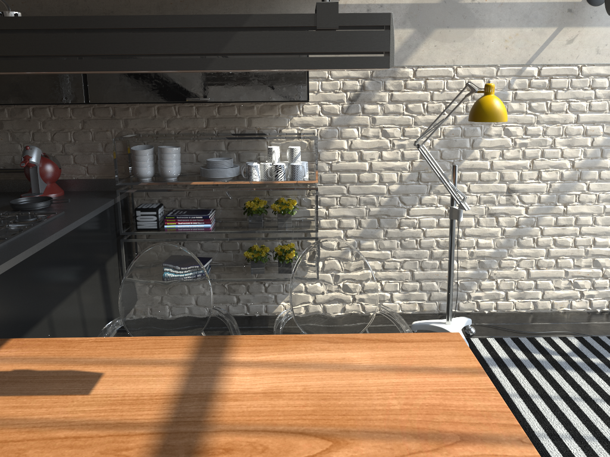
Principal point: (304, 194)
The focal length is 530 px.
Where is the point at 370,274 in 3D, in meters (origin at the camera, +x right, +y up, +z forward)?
(0.28, -0.34, 2.23)

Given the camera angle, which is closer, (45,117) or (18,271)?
(18,271)

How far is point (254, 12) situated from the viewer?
3.35m

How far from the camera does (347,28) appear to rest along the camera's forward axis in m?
1.15

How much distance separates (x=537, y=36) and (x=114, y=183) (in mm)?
2940

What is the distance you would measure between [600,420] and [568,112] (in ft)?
6.32

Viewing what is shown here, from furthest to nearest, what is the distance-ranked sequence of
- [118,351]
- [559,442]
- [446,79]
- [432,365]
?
[446,79] → [559,442] → [118,351] → [432,365]

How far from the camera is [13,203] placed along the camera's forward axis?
3050 mm

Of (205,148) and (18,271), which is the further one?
(205,148)

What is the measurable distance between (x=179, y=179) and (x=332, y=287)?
1567 mm

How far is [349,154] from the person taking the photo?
3.54 m

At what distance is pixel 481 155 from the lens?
3554 mm

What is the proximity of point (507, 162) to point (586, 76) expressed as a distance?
0.74 metres

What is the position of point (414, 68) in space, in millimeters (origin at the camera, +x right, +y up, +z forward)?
(713, 819, 3437)

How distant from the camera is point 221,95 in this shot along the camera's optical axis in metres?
3.08

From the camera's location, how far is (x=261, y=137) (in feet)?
10.5

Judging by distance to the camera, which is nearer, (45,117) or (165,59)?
(165,59)

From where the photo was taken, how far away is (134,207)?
11.7 feet

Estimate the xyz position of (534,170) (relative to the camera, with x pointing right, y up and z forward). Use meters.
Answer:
(1.56, 0.16, 3.58)

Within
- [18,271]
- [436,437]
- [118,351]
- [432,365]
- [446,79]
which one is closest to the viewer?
[436,437]

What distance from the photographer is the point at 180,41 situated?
3.78 ft

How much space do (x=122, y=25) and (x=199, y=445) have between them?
100cm

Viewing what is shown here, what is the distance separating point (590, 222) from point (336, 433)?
3023mm
